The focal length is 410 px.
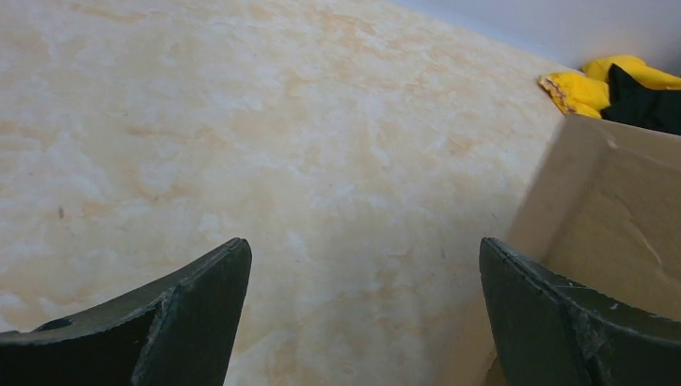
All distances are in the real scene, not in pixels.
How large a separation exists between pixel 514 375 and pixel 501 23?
0.661 m

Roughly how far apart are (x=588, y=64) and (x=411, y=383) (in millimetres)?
707

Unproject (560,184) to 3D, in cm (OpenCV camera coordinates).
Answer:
(9.3, -0.3, 16.7)

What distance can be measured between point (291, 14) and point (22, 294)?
0.372m

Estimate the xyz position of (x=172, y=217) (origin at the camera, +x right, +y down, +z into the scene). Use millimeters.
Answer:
(-117, 18, 291)

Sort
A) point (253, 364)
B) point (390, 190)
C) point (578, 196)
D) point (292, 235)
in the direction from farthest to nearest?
point (390, 190)
point (292, 235)
point (253, 364)
point (578, 196)

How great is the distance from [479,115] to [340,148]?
0.220m

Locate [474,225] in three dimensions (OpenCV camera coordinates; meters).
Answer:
(0.134, 0.032, 0.398)

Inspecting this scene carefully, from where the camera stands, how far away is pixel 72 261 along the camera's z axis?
0.254 meters

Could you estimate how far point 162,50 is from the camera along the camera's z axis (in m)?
0.370

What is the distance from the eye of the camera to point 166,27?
386 millimetres

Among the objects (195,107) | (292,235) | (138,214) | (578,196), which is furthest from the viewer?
(195,107)

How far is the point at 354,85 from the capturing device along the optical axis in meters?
0.444

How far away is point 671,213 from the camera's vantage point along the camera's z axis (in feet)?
0.444

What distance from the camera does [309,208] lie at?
337 mm

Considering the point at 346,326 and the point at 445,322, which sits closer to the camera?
the point at 346,326

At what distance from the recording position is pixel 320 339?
0.926ft

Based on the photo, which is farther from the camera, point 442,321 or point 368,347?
point 442,321

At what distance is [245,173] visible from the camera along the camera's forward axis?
333 mm

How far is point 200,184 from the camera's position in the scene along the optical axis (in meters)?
0.313

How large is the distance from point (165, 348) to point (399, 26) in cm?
53.8

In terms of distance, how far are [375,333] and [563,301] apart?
0.755 feet

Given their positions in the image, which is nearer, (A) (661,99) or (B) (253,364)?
(B) (253,364)
